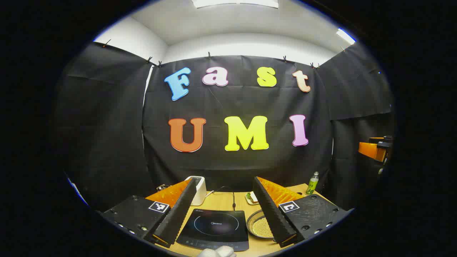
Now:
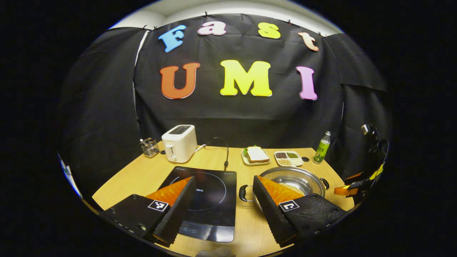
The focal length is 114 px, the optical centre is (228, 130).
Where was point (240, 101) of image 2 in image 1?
[241, 155]
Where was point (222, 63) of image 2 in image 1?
[225, 120]
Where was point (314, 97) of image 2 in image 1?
[305, 142]
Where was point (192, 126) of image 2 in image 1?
[202, 178]
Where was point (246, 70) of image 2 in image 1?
[246, 127]
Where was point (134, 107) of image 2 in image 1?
[143, 153]
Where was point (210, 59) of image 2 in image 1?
[215, 114]
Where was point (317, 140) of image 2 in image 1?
[308, 178]
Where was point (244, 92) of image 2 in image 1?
[245, 148]
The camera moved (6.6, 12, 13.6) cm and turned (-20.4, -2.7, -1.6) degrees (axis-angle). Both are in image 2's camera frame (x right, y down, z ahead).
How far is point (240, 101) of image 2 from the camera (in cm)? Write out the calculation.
In image 1: (241, 155)
Lens distortion: too large to triangulate
Estimated depth ~ 69.5 cm
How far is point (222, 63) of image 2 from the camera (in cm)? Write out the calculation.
In image 1: (225, 120)
Lens distortion: too large to triangulate
Estimated depth ~ 62.2 cm
